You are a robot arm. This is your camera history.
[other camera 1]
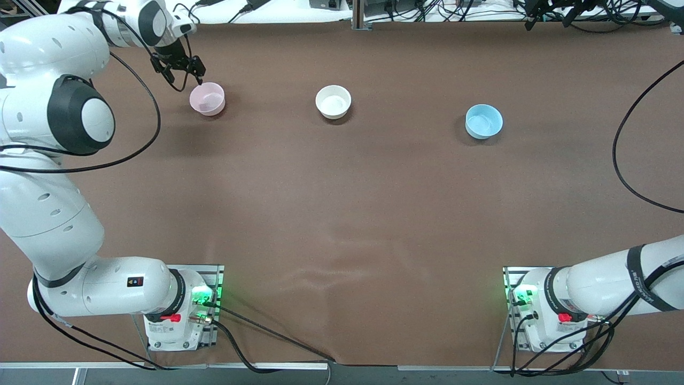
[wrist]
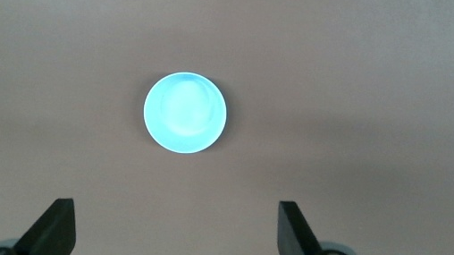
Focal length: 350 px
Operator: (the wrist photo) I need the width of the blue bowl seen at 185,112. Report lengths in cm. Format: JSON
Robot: {"value_cm": 13}
